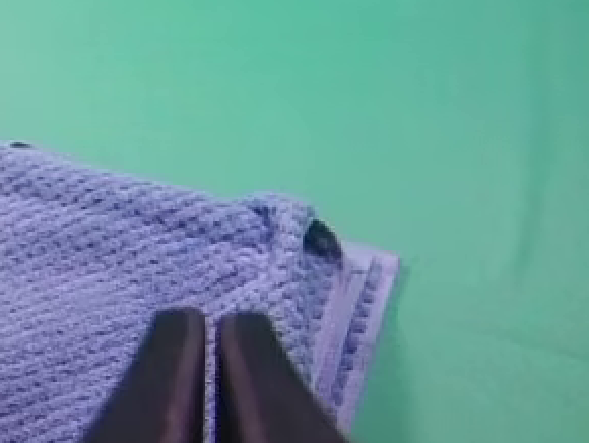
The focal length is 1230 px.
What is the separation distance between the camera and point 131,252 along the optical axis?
590mm

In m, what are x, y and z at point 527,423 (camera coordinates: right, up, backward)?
(0.100, -0.087, -0.557)

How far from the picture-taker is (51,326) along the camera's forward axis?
565 mm

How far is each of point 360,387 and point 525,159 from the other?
6.52 inches

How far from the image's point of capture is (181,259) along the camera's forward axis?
1.922 ft

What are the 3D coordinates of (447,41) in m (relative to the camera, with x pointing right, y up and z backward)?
(0.087, 0.102, -0.706)

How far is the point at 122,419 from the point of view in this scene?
3.60 inches

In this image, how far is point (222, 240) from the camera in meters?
0.589

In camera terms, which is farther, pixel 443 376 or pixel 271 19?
pixel 271 19

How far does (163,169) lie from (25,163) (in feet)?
0.246

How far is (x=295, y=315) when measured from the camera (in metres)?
0.553

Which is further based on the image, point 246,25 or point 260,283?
point 246,25

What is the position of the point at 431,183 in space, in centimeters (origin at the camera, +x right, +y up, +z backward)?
(7.0, 1.9, -64.0)

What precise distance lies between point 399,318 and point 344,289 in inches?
1.13

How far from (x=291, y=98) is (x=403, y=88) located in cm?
6.1

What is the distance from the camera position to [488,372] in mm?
572

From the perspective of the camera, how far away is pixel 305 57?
70.2 centimetres

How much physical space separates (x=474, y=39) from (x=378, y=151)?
0.332 feet

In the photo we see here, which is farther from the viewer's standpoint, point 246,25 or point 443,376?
point 246,25

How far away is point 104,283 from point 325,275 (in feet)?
0.343

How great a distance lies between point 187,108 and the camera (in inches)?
26.84
